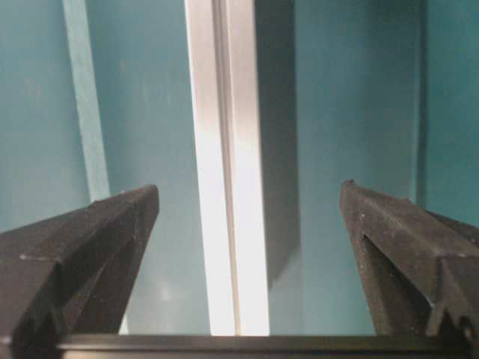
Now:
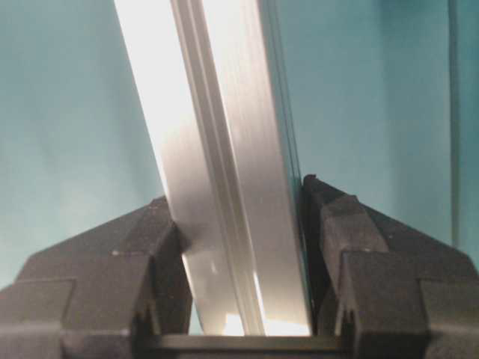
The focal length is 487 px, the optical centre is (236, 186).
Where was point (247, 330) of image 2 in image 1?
out of view
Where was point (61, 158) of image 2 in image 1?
out of view
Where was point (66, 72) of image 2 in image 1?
out of view
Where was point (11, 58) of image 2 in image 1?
out of view
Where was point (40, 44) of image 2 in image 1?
out of view
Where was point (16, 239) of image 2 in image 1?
out of view
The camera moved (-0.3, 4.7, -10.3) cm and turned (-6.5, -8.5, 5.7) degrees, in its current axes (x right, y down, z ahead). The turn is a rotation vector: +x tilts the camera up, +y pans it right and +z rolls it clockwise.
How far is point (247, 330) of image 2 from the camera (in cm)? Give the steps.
Match in image 1: out of view, so can't triangulate
Depth ≈ 12.9 cm
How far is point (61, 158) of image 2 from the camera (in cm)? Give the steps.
Match in image 1: out of view, so can't triangulate
Depth ≈ 41.9 cm
